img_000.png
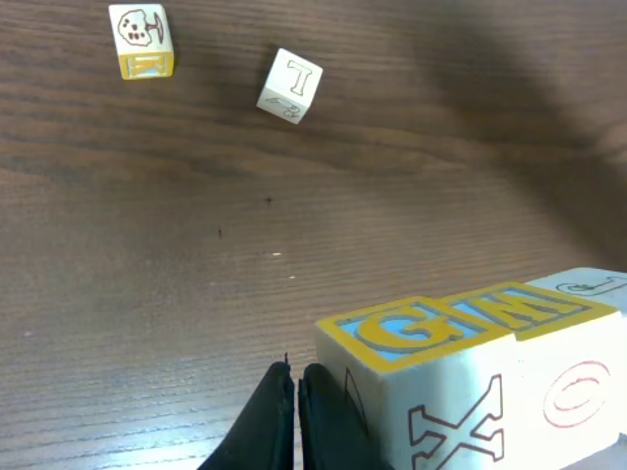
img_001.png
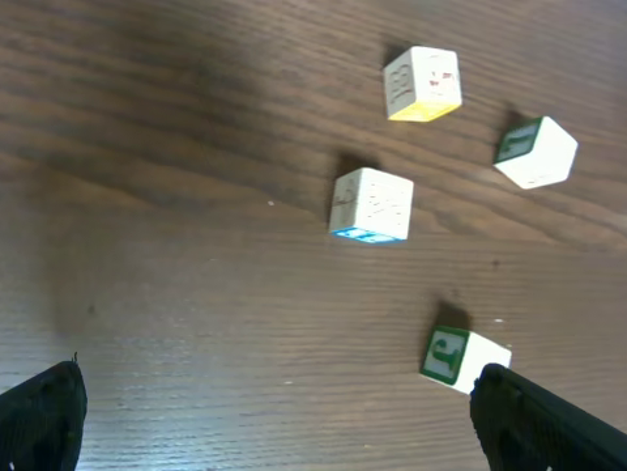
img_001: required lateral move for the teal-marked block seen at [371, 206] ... right
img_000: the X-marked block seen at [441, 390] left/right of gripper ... right
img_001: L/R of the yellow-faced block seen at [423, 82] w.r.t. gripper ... right
